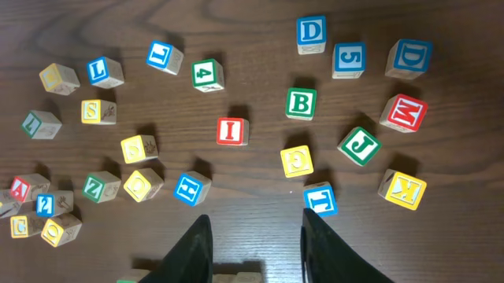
Input: Is the green-edged cube located at (359, 146) lost if only the right half of the frame is kept? Return JSON.
Output: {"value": "no"}
Input: A hand reaching in from which edge of the photo is more likely to knock the green-edged cube located at (359, 146), left or right? Return JSON.
Output: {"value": "right"}
